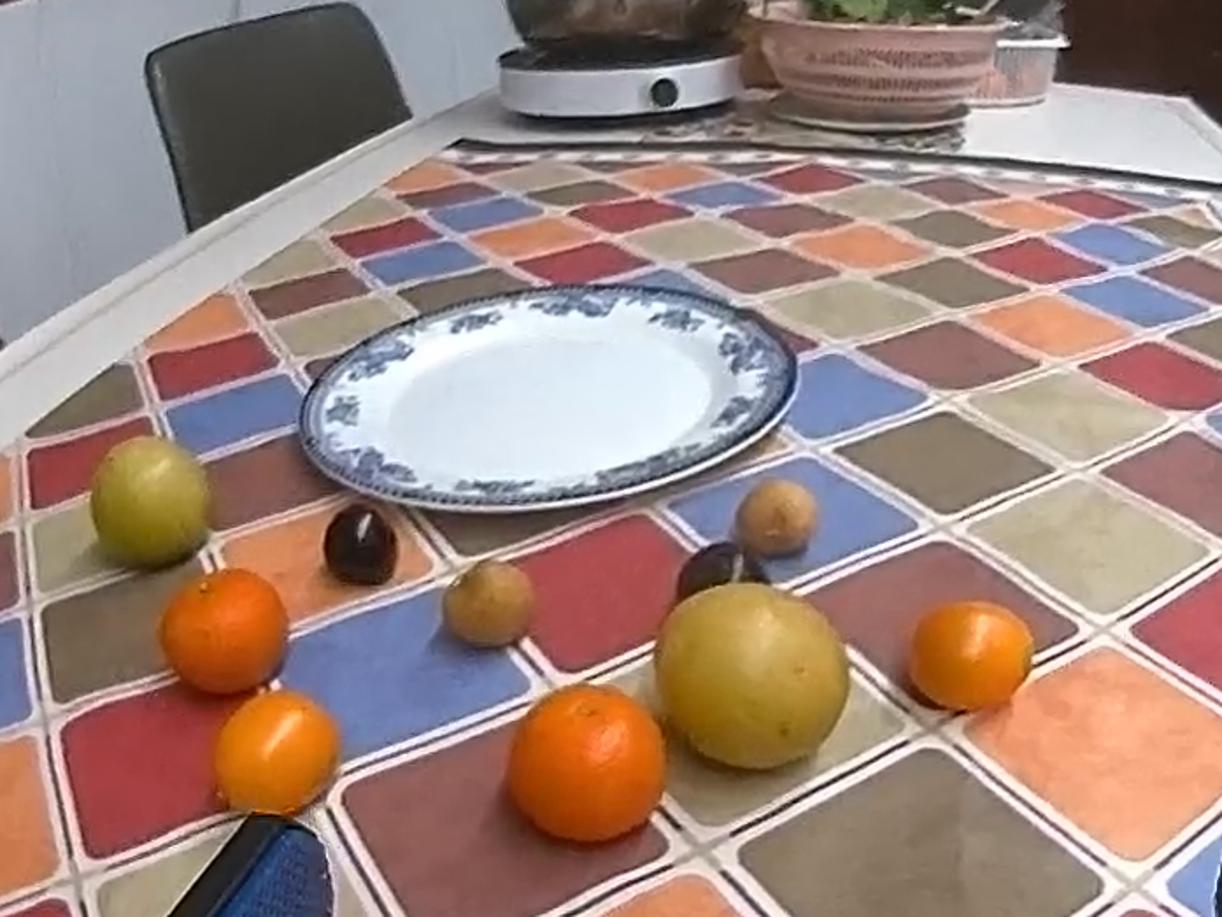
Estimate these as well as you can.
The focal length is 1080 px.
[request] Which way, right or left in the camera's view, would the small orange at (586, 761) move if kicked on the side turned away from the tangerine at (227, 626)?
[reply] Left.
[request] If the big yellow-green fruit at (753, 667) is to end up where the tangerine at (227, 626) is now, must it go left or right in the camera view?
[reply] Left.
